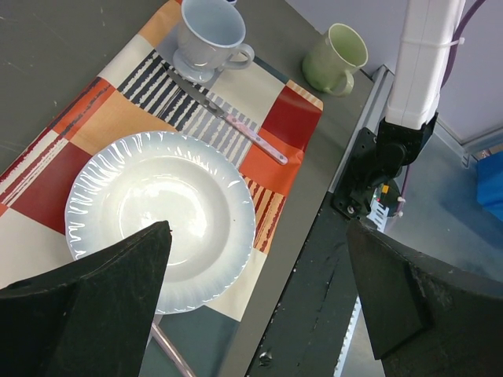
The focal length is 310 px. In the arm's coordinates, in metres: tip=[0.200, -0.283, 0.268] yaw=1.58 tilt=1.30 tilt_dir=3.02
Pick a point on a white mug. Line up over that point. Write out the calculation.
White mug: pixel (212, 31)
Spot straight below the gripper: (172, 278)
Gap right in the picture ≈ 0.011 m
Gap up in the picture ≈ 0.330 m
Picture right, in the arm's axes = (cos(yaw), sin(yaw)) = (cos(1.58), sin(1.58)) = (-0.009, 1.000)
Picture up, in the arm's axes = (-sin(yaw), cos(yaw)) = (-1.000, -0.009)
Move = gap right × picture right + gap up × picture up = 0.011 × (-0.009, 1.000) + 0.330 × (-1.000, -0.009) = (-0.330, 0.008) m
Target = tip + move = (0.200, -0.283) + (-0.330, 0.008) = (-0.130, -0.275) m
Distance to move = √((-0.330)² + 0.008²) = 0.330 m
Lined up already (within 0.02 m)? 0.330 ≥ 0.02, so no
